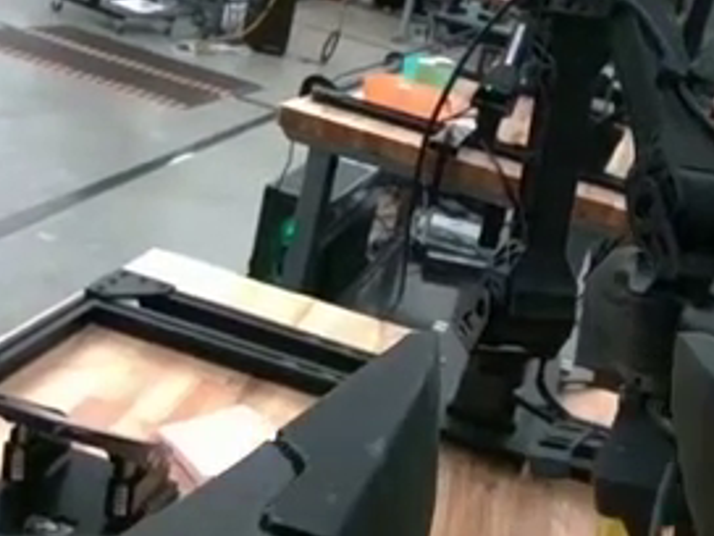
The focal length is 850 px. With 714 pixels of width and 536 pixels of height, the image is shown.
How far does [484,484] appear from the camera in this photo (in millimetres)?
714

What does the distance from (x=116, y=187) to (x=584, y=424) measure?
10.069 feet

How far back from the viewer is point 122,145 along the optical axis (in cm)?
400.2

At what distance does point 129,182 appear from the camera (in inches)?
142.60

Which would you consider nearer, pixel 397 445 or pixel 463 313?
pixel 397 445

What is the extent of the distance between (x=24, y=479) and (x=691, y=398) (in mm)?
575

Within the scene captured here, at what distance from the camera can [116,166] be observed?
3753 mm

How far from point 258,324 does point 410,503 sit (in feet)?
2.567

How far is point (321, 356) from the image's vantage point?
0.830m

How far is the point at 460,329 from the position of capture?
0.771 metres

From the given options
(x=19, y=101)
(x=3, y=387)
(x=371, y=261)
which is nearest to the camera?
(x=3, y=387)

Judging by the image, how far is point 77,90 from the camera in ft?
15.312

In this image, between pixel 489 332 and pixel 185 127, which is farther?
pixel 185 127

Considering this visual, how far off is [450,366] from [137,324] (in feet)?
0.960

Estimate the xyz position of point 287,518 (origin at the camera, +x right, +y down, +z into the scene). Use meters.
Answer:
(-0.005, 0.018, 0.063)

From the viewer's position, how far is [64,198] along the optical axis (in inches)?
131.80

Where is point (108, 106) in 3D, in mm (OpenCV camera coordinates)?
(-1227, -822, 4505)

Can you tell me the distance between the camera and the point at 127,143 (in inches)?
159.73

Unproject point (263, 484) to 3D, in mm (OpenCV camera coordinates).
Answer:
(-7, 17, 69)

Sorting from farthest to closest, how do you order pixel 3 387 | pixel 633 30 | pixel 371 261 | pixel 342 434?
pixel 371 261 → pixel 3 387 → pixel 633 30 → pixel 342 434

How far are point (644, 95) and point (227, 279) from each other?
1.807 ft

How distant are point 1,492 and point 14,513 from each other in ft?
0.080

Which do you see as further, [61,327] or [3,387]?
[61,327]
